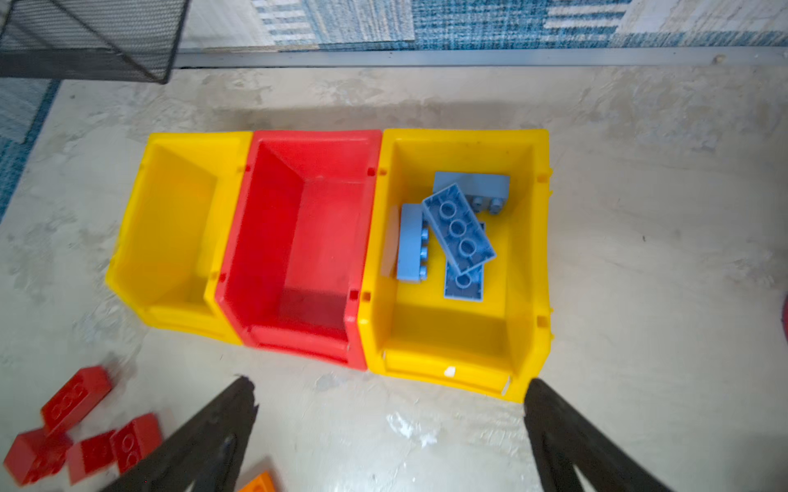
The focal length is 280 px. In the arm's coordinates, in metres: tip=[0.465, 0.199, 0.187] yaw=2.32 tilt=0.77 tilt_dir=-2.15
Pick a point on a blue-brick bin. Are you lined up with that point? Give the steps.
Blue-brick bin: pixel (520, 263)
Where the gripper would land if it went straight down: (422, 359)
Gap right in the image ≈ 0.075 m
Gap up in the image ≈ 0.063 m
Image right, in the arm's axes = (cos(yaw), sin(yaw)) = (cos(2.32), sin(2.32)) = (-0.681, 0.732)
Image up, in the arm's axes = (-sin(yaw), cos(yaw)) = (-0.732, -0.681)
Move = gap right * image right + gap up * image up = 0.075 * (-0.681, 0.732) + 0.063 * (-0.732, -0.681) = (-0.097, 0.012) m
Goal = tip + move = (0.465, 0.199) + (-0.097, 0.012) = (0.368, 0.211) m
Length of the move = sqrt((-0.097)^2 + 0.012^2) = 0.098 m
Lined up (within 0.02 m)? 0.098 >= 0.02, so no
